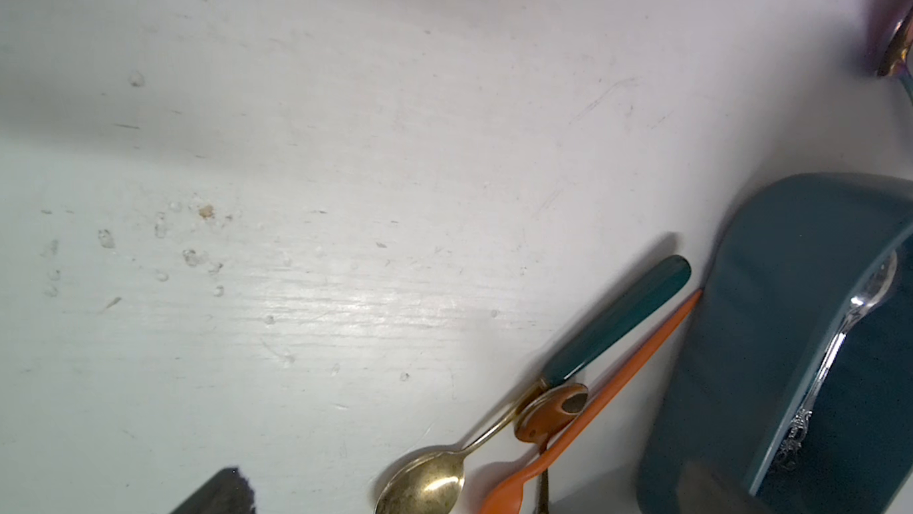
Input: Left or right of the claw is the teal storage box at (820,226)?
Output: right
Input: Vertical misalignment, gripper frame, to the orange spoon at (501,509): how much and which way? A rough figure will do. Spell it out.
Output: fifteen centimetres down
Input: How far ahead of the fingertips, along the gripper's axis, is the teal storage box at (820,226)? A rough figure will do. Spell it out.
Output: eleven centimetres
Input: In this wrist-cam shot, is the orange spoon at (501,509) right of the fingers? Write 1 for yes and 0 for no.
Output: 1
